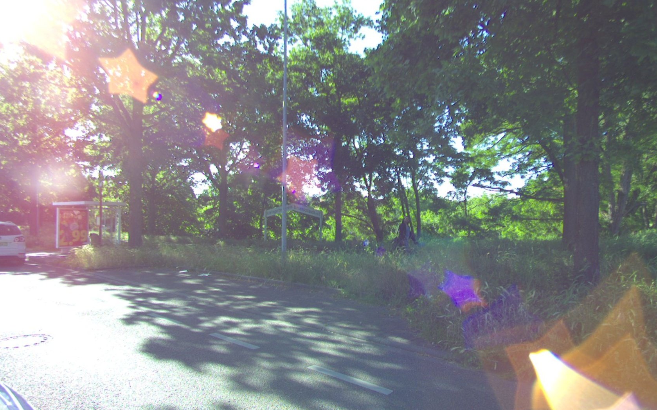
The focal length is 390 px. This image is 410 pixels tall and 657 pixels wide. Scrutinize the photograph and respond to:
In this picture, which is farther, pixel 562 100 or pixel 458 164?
pixel 458 164

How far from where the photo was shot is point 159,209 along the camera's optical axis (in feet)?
116

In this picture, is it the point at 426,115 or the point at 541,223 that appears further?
the point at 541,223

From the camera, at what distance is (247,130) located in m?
13.1

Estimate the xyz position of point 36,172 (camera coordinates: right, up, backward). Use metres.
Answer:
(-18.65, 2.02, -25.07)

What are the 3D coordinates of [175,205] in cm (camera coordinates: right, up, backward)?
(-1337, -5, -3427)

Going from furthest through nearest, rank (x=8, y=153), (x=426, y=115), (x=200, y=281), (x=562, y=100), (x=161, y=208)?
(x=161, y=208) > (x=8, y=153) > (x=200, y=281) > (x=562, y=100) > (x=426, y=115)

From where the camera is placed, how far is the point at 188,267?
40.7ft

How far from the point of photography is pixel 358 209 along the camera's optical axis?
2781 centimetres

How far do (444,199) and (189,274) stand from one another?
1710 cm

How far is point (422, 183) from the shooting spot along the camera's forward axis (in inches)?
1060

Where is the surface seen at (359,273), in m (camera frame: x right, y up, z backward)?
(0.64, -1.35, -7.96)

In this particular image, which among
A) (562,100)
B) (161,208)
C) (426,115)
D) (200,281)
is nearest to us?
(426,115)

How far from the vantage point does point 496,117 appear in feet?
26.3

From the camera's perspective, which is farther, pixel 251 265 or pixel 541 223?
pixel 541 223

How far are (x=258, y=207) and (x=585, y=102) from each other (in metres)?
24.2

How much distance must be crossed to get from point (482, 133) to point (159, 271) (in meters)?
10.5

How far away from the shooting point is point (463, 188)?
67.6ft

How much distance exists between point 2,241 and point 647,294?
17.1 metres

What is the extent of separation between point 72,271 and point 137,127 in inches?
215

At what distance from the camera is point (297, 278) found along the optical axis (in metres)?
9.15

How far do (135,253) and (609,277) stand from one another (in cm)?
1270

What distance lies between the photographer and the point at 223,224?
83.4 feet
